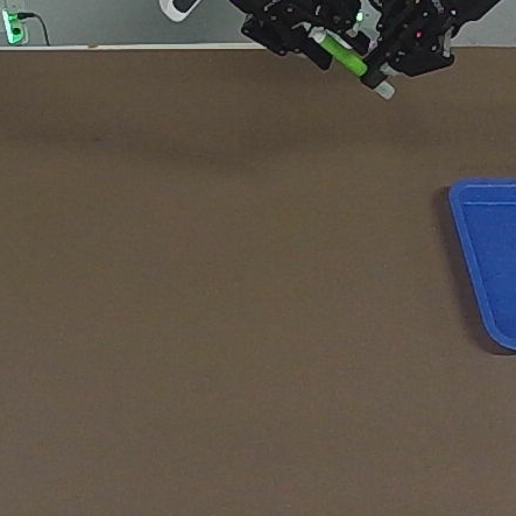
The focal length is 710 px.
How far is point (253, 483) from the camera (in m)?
0.83
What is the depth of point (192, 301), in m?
0.96
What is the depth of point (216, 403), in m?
0.89
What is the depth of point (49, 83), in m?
1.19
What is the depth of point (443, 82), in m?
1.21
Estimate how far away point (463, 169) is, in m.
1.10
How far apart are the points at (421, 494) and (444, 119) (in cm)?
58.5
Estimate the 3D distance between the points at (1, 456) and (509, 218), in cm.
76.7
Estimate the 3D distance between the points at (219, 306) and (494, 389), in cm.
36.0
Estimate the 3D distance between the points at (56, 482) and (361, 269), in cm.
48.5
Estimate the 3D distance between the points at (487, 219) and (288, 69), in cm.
40.4
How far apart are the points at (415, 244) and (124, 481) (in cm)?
51.3
